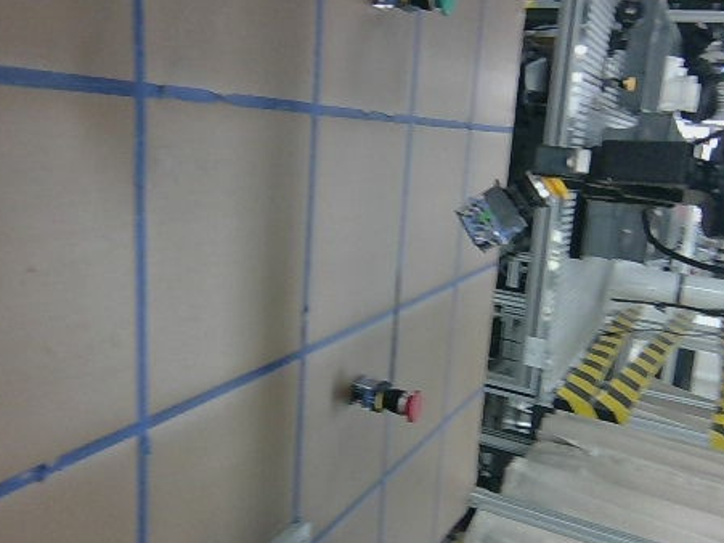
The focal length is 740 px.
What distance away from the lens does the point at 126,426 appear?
1.762 ft

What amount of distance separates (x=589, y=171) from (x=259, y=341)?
0.324 meters

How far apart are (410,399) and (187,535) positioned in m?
0.318

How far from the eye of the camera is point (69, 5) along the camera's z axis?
43.9 centimetres

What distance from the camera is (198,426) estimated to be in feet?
2.040

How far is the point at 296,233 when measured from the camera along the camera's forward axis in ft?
2.354

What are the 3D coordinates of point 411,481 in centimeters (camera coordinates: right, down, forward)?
(7.8, 32.9, 115.8)

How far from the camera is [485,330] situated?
1.407m

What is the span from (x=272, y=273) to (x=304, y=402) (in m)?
0.171

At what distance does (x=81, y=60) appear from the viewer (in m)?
0.452

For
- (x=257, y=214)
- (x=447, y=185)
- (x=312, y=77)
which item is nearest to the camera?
(x=257, y=214)

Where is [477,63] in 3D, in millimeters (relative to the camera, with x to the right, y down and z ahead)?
(170, -306, 1120)

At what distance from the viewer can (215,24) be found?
0.563m

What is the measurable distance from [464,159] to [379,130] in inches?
12.53

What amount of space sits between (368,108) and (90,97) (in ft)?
1.308

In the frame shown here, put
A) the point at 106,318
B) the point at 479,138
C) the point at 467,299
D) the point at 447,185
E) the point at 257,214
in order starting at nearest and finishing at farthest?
1. the point at 106,318
2. the point at 257,214
3. the point at 447,185
4. the point at 479,138
5. the point at 467,299

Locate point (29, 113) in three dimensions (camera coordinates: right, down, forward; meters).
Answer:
(-0.190, -0.090, 0.424)

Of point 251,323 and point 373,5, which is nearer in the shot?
point 251,323

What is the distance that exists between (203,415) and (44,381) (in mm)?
185

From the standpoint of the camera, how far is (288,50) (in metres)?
0.656

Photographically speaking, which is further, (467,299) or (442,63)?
(467,299)

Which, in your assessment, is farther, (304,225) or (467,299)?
(467,299)

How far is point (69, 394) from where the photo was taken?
0.484 meters
